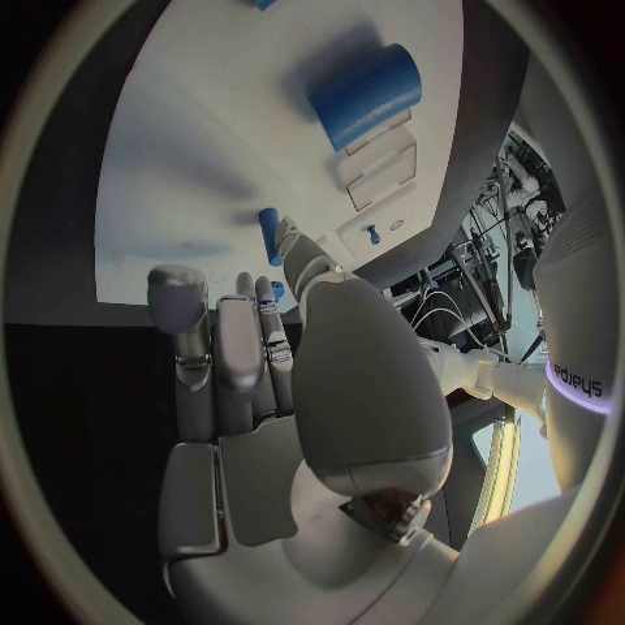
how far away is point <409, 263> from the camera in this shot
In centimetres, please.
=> 48.5 cm
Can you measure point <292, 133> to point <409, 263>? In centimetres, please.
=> 51.2 cm
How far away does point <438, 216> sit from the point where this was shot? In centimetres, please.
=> 26.9 cm
